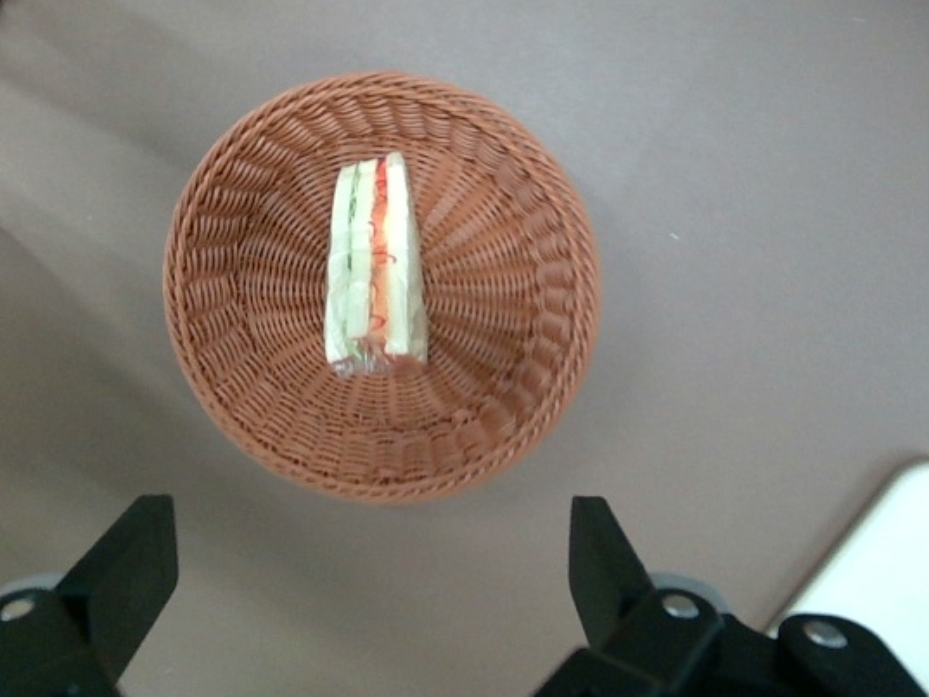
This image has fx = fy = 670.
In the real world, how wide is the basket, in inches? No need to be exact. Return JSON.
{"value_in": 11}
